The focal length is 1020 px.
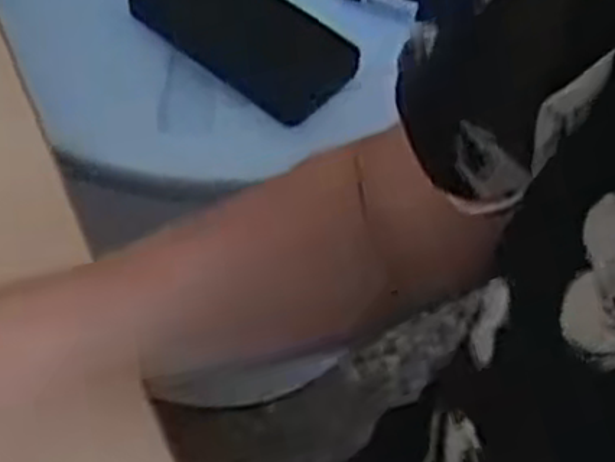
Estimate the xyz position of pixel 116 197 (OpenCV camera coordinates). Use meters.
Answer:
(-0.123, -0.022, 0.650)

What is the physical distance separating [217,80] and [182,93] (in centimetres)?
2.8

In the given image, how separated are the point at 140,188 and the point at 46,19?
141 mm

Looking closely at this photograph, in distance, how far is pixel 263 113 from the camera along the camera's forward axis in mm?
670

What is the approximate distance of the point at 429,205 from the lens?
1.575 feet

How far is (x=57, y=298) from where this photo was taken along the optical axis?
1.305 feet

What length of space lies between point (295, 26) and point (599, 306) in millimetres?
432

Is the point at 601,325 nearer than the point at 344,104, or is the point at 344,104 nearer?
the point at 601,325

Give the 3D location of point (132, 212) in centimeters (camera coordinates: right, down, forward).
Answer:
(-11.3, -1.1, 65.5)

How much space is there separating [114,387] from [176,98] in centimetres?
30.4

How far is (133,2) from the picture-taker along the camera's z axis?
0.707 meters

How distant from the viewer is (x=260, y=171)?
0.656 meters

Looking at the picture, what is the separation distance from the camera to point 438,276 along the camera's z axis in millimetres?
475

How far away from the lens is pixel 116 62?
678mm

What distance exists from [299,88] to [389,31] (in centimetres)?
8.2

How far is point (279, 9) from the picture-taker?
707 millimetres

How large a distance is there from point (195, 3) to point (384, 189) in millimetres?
287

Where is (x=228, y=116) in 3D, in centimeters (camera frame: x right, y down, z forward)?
(-5.1, -7.5, 66.6)

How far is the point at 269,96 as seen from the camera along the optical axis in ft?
2.314
